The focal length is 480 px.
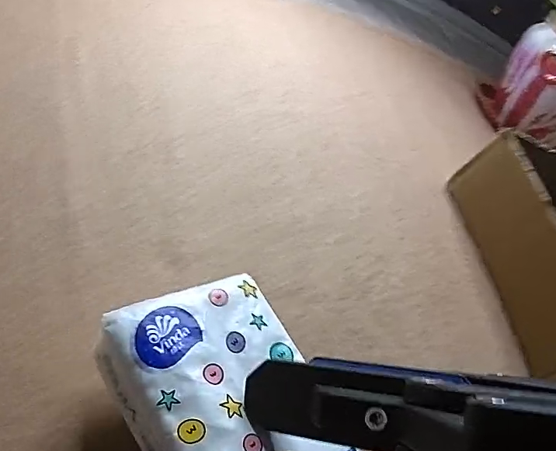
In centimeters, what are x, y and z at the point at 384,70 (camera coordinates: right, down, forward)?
(9.6, -14.6, 41.7)

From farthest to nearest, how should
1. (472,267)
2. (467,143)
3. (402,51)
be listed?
(402,51) > (467,143) > (472,267)

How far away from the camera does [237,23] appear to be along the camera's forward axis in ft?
1.110

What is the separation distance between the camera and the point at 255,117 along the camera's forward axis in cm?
26.8

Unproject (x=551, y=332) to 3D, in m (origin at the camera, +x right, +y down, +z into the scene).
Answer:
(0.163, 0.053, 0.246)

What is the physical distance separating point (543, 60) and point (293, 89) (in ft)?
0.949

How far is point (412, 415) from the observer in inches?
3.12

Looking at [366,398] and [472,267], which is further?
[472,267]

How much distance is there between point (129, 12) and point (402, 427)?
0.298 m

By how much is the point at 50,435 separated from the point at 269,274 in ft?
0.362

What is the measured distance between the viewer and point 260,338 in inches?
4.92

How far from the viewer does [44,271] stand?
154mm

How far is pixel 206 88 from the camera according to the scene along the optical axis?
26.4 cm

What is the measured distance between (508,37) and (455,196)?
28.24 inches

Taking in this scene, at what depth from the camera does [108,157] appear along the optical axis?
20.0cm

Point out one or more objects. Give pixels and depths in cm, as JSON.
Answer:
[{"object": "brown cardboard box", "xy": [550, 261], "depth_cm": 25.1}]

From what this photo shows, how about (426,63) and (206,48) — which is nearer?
(206,48)

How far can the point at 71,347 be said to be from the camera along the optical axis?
0.142m
